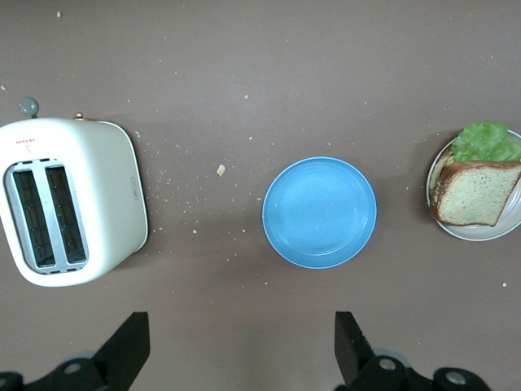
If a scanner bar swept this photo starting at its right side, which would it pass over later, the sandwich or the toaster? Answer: The toaster
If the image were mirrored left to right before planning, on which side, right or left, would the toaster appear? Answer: Right
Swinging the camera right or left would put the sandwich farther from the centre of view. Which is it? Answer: Left
